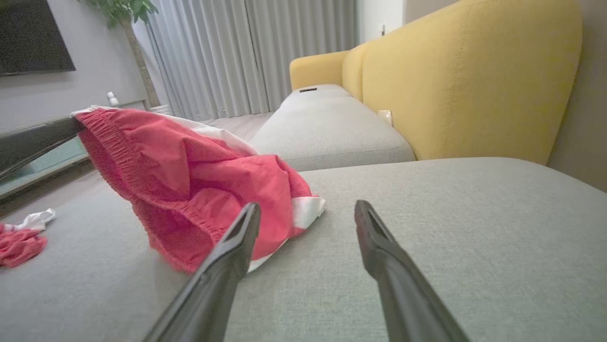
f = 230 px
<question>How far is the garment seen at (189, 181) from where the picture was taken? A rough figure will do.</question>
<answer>~24 cm</answer>
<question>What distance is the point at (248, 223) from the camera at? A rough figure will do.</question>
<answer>~9 cm</answer>
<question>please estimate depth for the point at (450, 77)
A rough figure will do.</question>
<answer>~53 cm</answer>
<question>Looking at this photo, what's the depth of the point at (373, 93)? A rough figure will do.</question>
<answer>~125 cm</answer>
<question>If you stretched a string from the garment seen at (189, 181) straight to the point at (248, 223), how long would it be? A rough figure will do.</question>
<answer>~17 cm</answer>
